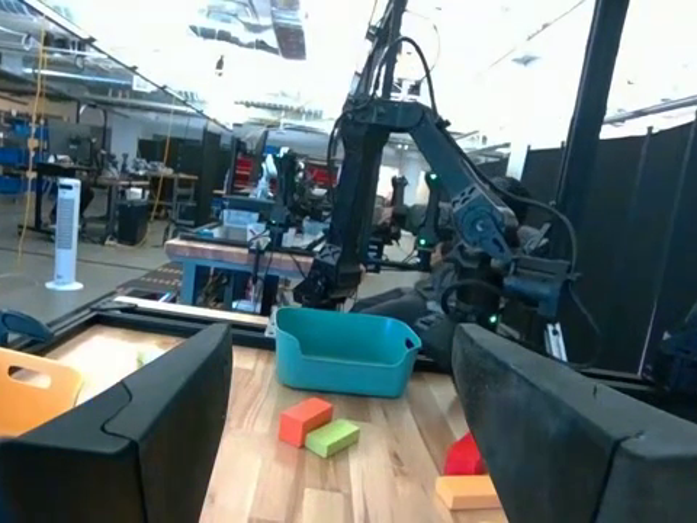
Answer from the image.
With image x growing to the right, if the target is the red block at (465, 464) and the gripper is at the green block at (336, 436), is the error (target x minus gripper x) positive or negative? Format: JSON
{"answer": "positive"}
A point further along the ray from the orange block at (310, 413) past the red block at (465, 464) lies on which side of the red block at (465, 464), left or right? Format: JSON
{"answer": "right"}
